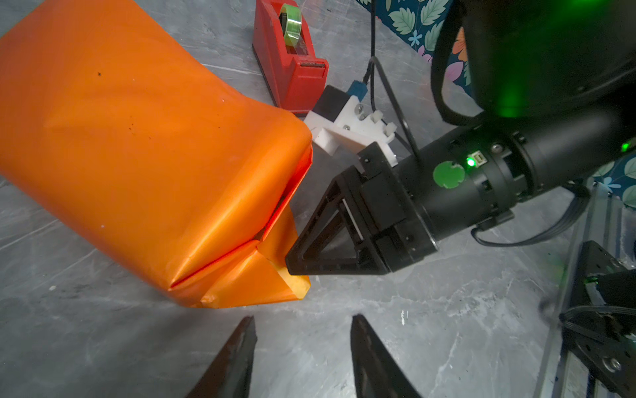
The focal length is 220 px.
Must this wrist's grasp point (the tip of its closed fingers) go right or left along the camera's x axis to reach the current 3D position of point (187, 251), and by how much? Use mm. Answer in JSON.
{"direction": "left", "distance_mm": 59}

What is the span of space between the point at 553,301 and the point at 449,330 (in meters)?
0.17

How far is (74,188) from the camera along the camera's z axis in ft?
0.36

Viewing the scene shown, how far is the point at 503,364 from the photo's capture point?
8.30 inches

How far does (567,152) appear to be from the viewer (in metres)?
0.11

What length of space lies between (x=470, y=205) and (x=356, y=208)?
6.2 centimetres

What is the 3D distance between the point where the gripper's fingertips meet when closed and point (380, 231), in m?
0.06

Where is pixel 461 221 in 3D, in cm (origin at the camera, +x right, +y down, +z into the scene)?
(8.8, 1.1, 12.7)

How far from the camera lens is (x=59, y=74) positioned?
125 mm

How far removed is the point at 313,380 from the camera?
0.537 ft

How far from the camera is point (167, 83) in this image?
0.15 meters

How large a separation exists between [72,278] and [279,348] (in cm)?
15.4

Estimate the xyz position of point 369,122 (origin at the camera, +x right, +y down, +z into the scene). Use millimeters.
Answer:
(48, -57, 173)

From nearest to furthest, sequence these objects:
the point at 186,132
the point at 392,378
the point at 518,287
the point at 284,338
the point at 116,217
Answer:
the point at 392,378 < the point at 116,217 < the point at 186,132 < the point at 284,338 < the point at 518,287

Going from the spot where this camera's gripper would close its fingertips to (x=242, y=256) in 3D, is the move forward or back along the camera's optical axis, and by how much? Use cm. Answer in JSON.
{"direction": "forward", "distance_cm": 4.1}

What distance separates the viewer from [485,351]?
211 mm

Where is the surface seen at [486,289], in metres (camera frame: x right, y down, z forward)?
(0.200, 0.094, 0.247)

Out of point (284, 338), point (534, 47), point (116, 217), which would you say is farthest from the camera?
point (284, 338)

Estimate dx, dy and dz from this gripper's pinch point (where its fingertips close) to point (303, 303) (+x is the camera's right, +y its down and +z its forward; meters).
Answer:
(-0.004, 0.031, 0.093)

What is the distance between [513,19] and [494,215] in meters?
0.09

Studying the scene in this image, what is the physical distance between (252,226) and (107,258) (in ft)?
0.40

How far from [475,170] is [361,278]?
0.13 metres

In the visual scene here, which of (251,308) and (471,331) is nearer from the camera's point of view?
(251,308)

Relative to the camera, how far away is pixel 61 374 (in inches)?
5.19

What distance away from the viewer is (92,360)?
5.45 inches

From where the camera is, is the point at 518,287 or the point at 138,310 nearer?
the point at 138,310

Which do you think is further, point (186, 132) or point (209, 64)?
point (209, 64)
